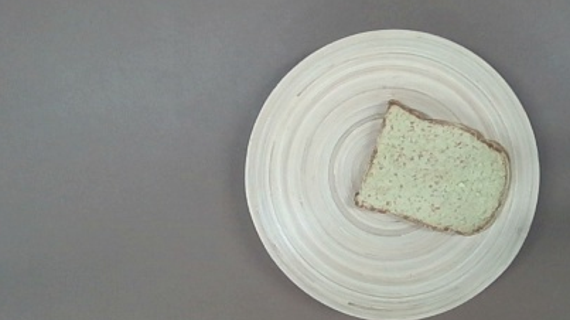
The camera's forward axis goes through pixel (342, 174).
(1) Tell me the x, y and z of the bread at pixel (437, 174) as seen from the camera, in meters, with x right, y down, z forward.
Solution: (0.098, 0.000, 0.567)
